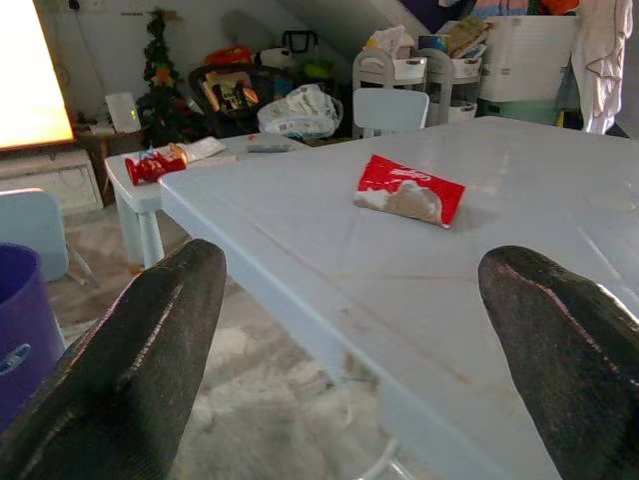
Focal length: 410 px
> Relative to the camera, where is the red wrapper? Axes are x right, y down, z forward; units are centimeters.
(7.6, -4.5, 41.5)
